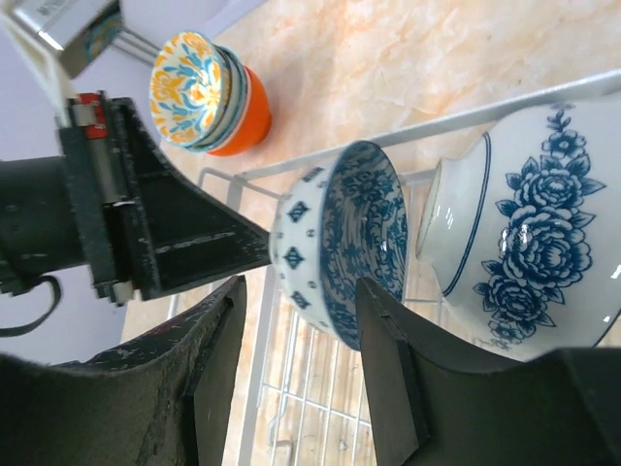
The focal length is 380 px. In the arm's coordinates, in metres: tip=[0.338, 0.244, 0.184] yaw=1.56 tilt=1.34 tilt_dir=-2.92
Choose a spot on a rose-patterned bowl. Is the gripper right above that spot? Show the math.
Rose-patterned bowl: at (518, 240)
Where the gripper would land: (471, 328)
Error right in the picture ~ 0.073 m
Error up in the picture ~ 0.009 m
Picture right, in the arm's axes = (cos(yaw), sin(yaw)) = (cos(1.56), sin(1.56)) = (0.011, 1.000)
Picture up, in the arm's axes = (-sin(yaw), cos(yaw)) = (-1.000, 0.011)
Move = error right * picture right + error up * picture up = 0.073 * (0.011, 1.000) + 0.009 * (-1.000, 0.011) = (-0.008, 0.073) m
Target = tip + move = (0.338, 0.244) + (-0.008, 0.073) = (0.330, 0.317) m
Distance to move = sqrt((-0.008)**2 + 0.073**2) = 0.073 m
Lined up (within 0.02 m)? 0.073 >= 0.02, so no
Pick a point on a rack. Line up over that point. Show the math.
Rack: at (596, 86)
Where the gripper would land: (471, 328)
Error right in the picture ~ 0.104 m
Error up in the picture ~ 0.063 m
Picture right, in the arm's axes = (cos(yaw), sin(yaw)) = (cos(1.56), sin(1.56)) = (0.011, 1.000)
Picture up, in the arm's axes = (-sin(yaw), cos(yaw)) = (-1.000, 0.011)
Move = error right * picture right + error up * picture up = 0.104 * (0.011, 1.000) + 0.063 * (-1.000, 0.011) = (-0.062, 0.105) m
Target = tip + move = (0.338, 0.244) + (-0.062, 0.105) = (0.276, 0.349) m
Distance to move = sqrt((-0.062)**2 + 0.105**2) = 0.122 m
Lined up before the move (within 0.02 m)? 0.122 >= 0.02, so no
